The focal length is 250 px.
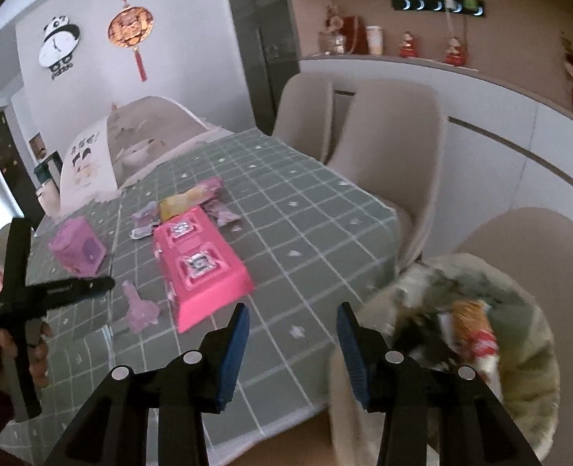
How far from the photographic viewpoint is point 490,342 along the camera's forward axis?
144 millimetres

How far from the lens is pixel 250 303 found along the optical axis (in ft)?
0.89

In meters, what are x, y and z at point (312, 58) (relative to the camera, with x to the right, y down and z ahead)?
(0.137, -0.970, 1.142)

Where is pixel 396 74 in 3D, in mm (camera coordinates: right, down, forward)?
(435, -643, 794)

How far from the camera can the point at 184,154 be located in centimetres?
69.8

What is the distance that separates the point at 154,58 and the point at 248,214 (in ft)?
6.37

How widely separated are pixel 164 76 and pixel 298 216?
77.44 inches

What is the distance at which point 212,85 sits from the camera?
1800mm

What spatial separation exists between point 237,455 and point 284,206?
340 mm

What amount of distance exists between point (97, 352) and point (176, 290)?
0.16 metres

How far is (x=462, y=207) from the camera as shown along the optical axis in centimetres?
81.4

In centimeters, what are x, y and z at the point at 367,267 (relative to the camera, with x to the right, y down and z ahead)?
(9.5, 4.0, 28.0)

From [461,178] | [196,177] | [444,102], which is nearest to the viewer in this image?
[196,177]

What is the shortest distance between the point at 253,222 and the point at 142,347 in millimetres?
238

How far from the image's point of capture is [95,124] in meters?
0.61

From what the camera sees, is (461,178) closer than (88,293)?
No

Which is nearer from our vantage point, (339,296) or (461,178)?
(339,296)

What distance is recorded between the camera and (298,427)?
173mm

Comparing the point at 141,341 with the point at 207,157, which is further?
the point at 207,157

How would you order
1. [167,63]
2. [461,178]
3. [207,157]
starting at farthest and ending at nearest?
1. [167,63]
2. [461,178]
3. [207,157]

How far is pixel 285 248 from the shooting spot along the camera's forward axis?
0.32 metres

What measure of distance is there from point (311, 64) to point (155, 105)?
2.877 feet

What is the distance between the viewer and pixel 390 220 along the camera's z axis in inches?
13.10
